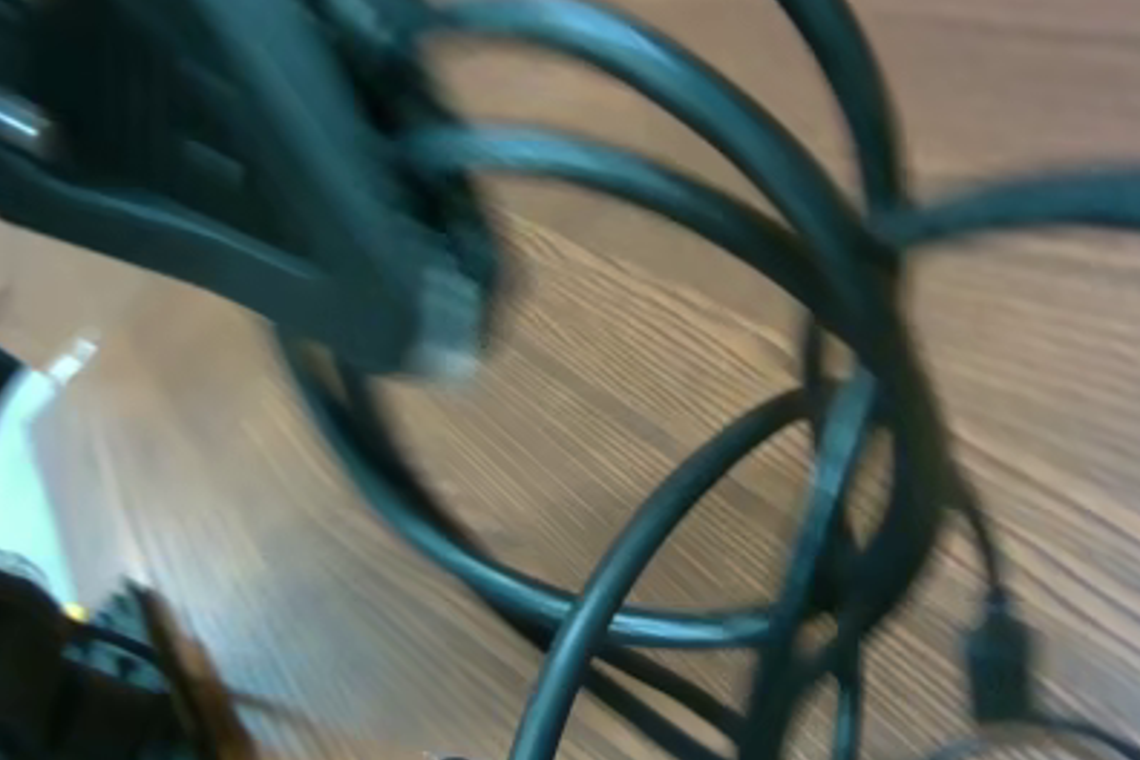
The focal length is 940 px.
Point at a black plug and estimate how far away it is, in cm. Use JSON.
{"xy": [1003, 646], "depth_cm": 33.0}
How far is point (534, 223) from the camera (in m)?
0.628
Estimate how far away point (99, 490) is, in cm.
77.2
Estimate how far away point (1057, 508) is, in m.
0.344
